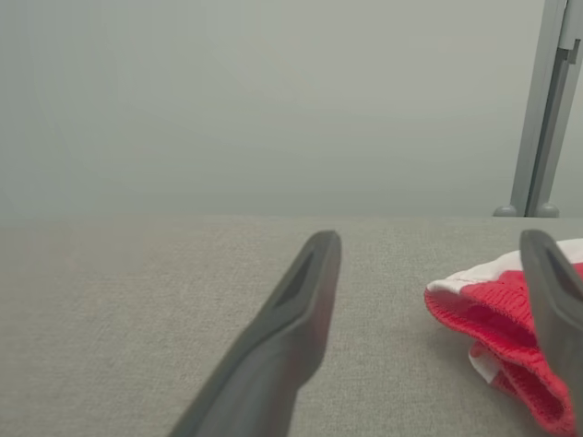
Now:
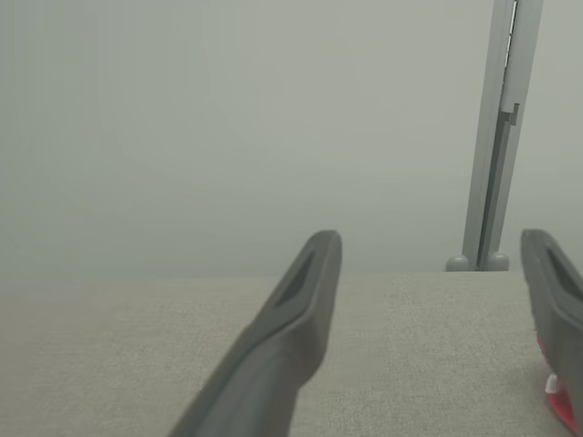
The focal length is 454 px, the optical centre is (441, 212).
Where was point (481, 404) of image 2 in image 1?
hidden
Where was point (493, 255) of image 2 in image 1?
[543, 205]
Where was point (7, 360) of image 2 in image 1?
[56, 288]
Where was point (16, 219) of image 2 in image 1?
[64, 157]
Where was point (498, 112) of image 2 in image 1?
[556, 49]
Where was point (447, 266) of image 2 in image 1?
[495, 213]
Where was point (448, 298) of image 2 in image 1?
[508, 240]
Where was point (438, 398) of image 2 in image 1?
hidden
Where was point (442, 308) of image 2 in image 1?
[502, 250]
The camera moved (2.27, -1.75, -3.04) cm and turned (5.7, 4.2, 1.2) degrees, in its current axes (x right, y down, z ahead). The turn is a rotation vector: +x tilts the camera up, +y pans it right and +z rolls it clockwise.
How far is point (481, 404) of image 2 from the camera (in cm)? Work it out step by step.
Same point in image 1: hidden, so can't triangulate
Estimated depth ≈ 28.9 cm
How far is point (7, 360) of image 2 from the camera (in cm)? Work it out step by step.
Same point in image 1: (56, 288)
Lens distortion: too large to triangulate
Estimated depth ≈ 29.0 cm
